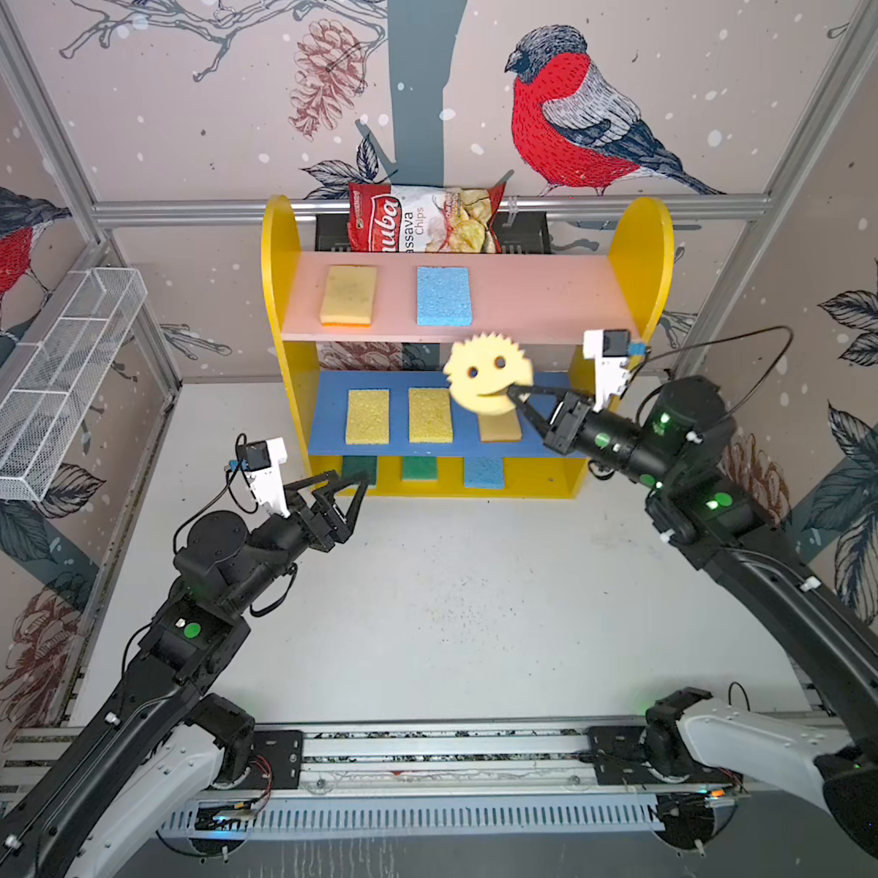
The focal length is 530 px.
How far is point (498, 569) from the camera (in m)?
0.932
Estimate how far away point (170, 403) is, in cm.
125.4
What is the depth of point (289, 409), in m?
0.843
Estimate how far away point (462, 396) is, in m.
0.648
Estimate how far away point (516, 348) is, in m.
0.625
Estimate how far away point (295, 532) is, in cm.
60.5
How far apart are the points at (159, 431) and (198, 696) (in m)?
0.814
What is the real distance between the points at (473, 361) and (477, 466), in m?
0.431
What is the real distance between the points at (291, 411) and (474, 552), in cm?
41.0
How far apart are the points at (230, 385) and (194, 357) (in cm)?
10.7
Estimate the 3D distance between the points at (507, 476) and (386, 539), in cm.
26.6
